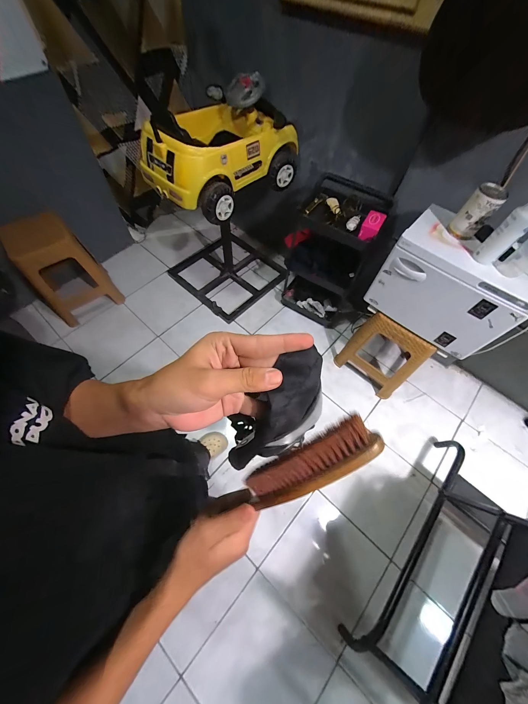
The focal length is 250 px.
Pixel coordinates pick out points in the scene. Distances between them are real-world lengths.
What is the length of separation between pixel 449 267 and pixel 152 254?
6.261ft

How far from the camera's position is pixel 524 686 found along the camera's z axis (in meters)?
0.47

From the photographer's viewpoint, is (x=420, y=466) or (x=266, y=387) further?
(x=420, y=466)

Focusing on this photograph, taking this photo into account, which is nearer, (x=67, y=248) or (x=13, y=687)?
(x=13, y=687)

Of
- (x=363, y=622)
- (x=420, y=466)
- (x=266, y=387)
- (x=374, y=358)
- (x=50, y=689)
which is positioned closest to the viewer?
(x=266, y=387)

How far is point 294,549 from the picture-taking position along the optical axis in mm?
1063

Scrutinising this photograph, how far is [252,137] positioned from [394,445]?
1594mm

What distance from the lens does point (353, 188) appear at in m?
1.21

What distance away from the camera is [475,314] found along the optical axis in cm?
84.0

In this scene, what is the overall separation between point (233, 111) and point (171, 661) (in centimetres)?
220.6

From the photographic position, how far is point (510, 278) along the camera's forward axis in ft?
2.61

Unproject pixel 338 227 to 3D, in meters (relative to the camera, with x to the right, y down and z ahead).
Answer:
(0.346, -0.576, 1.166)

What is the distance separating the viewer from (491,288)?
0.77 meters

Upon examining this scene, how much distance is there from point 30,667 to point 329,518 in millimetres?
1086

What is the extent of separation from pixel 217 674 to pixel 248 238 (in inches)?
93.15

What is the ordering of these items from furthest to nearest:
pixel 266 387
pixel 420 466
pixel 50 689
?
1. pixel 420 466
2. pixel 50 689
3. pixel 266 387

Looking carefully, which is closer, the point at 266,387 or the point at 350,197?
the point at 266,387

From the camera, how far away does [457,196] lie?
967 millimetres

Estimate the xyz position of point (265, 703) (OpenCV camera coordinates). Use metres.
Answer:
(0.005, 1.213, 0.868)

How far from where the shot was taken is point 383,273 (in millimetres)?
963

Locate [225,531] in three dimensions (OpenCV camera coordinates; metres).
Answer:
(-0.042, 0.197, 0.275)

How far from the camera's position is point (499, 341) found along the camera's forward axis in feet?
2.97

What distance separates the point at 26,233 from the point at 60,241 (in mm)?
133
